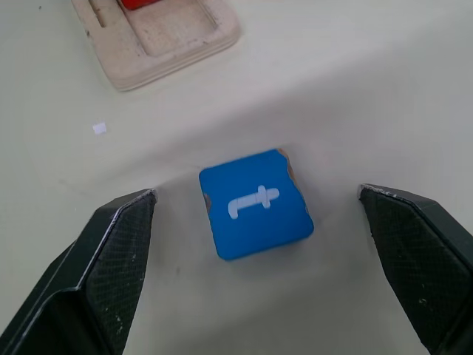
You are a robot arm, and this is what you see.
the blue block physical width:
30 mm
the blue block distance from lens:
93 mm
